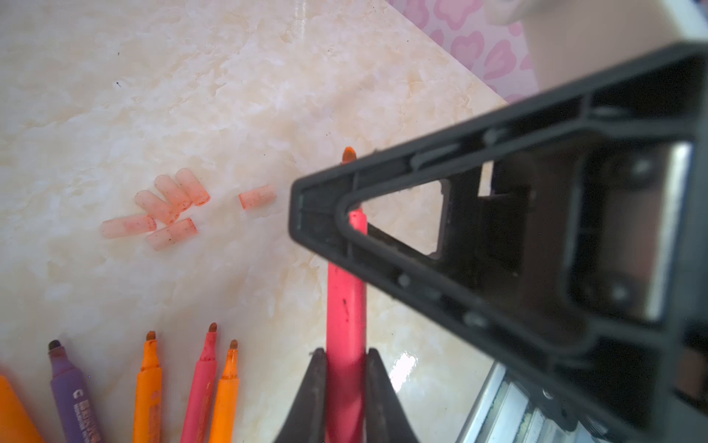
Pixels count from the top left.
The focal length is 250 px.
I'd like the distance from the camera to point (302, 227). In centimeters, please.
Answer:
6.3 centimeters
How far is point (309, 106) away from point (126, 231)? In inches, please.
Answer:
9.4 inches
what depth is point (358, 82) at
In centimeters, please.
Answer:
37.2 centimeters
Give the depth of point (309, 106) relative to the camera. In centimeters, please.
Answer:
33.3 centimeters
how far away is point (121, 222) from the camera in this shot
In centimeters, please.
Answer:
21.8 centimeters
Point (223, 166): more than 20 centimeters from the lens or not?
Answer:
Yep
